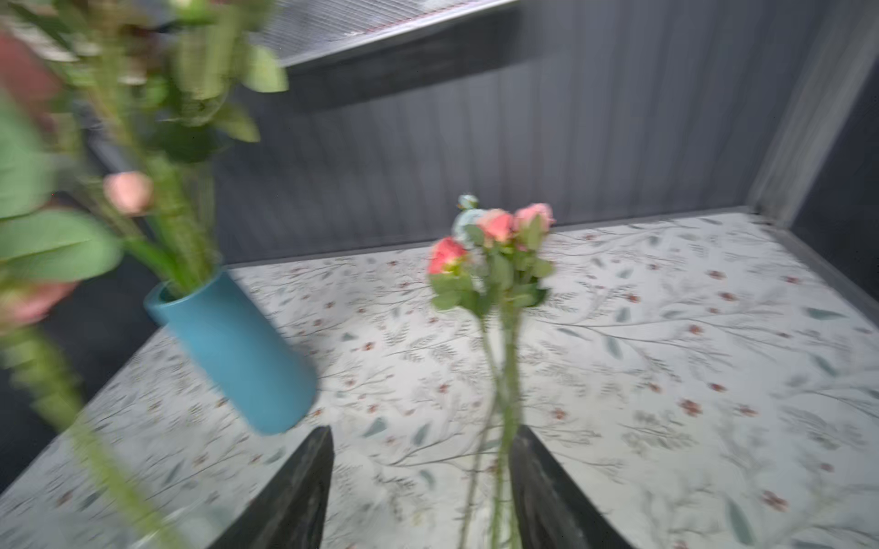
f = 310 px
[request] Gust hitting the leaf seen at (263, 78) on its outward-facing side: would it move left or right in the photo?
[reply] right
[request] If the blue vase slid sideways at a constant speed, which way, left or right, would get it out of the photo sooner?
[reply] left
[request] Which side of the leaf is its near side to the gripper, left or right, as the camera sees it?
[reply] right
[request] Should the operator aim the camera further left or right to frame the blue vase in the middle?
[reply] left
